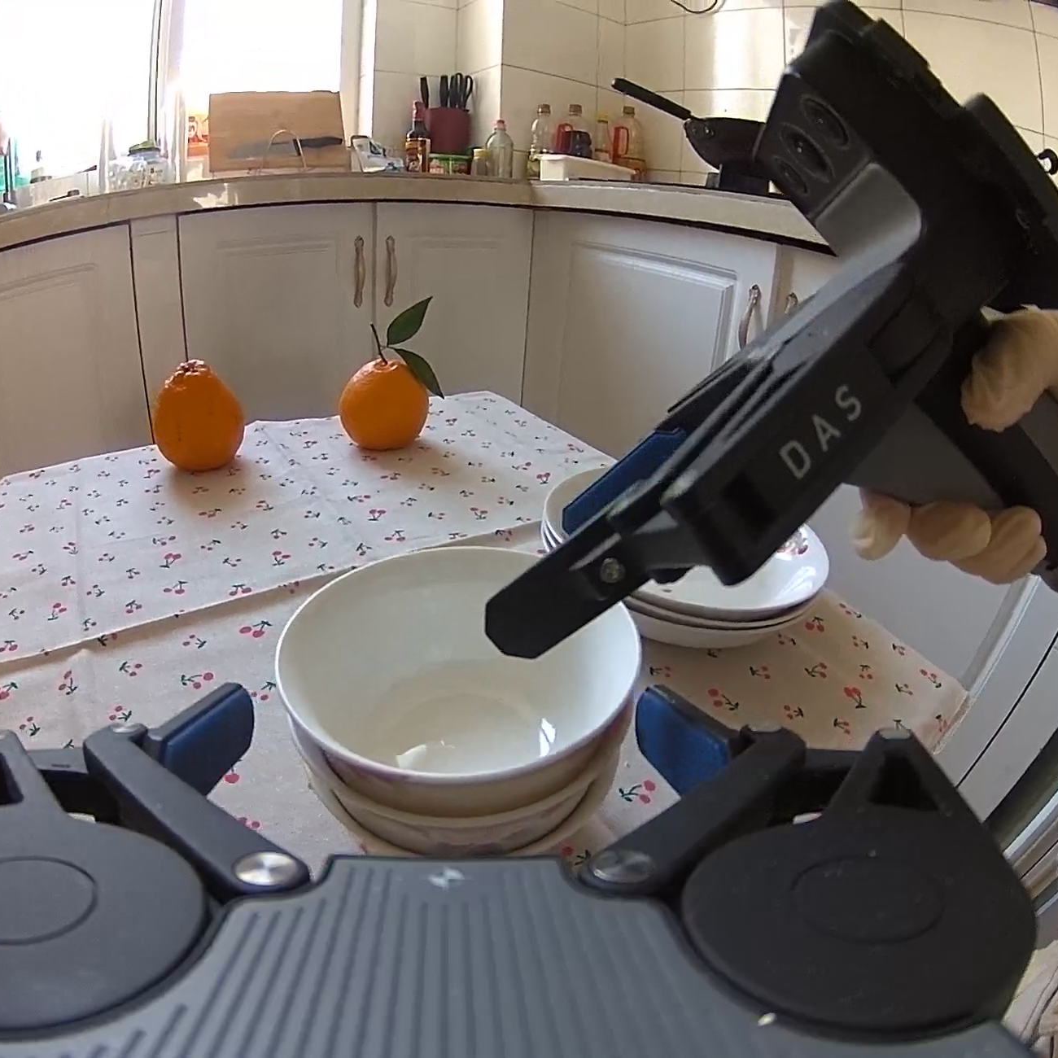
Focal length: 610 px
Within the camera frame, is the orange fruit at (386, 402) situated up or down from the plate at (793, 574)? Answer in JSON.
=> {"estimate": "up"}
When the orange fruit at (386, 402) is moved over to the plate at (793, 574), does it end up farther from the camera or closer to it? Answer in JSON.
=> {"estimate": "closer"}
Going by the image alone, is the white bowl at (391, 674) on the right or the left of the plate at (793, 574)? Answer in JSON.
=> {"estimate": "left"}
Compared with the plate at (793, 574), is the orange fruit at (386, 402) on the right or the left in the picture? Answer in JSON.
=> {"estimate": "left"}
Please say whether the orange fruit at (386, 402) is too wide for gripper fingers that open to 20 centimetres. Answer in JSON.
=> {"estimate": false}
